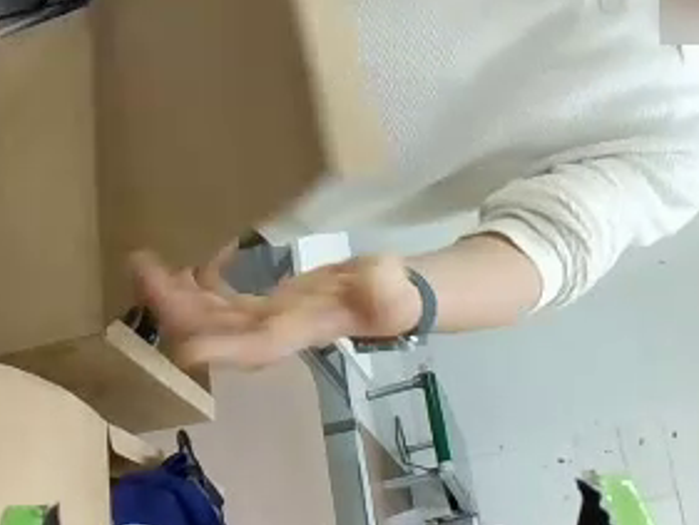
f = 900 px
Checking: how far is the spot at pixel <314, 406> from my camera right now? ~127.9 cm
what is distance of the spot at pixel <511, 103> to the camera ~83.3 cm
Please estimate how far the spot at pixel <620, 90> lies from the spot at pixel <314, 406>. ~67.0 cm
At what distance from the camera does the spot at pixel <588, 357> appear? ~417.2 cm
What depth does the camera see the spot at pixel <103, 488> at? ~42.8 cm
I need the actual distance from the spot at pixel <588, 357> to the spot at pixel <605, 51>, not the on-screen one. ~354.9 cm
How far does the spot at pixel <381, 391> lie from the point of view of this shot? ~257.7 cm
